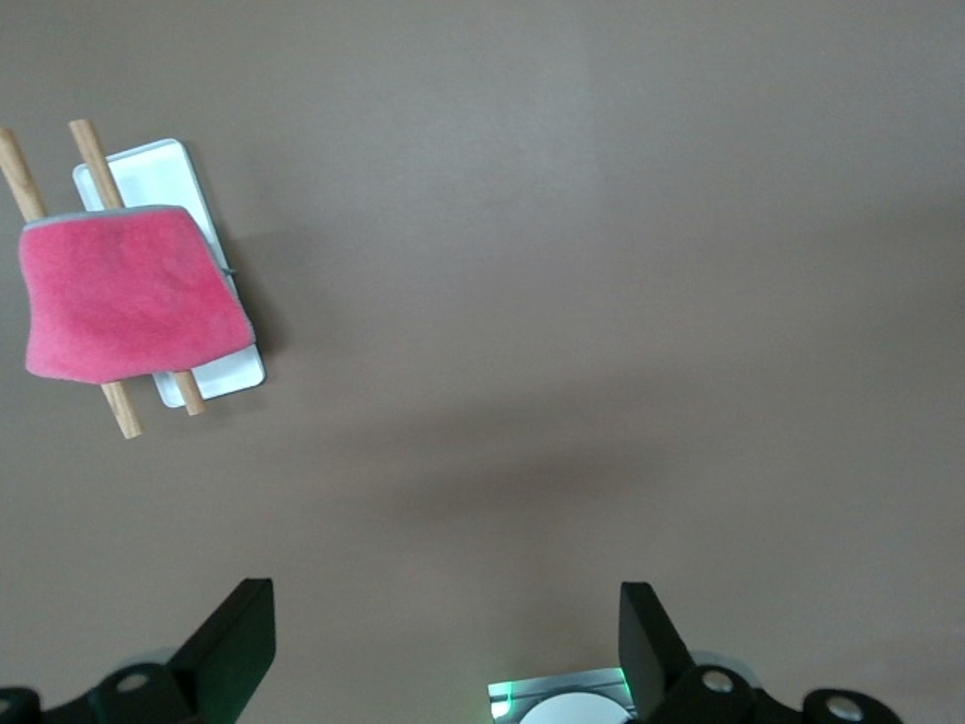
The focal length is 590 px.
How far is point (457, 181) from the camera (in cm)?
54.9
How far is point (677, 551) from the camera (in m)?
0.631
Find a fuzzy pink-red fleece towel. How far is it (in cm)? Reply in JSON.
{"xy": [131, 297], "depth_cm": 45.3}
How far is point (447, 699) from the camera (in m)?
0.670
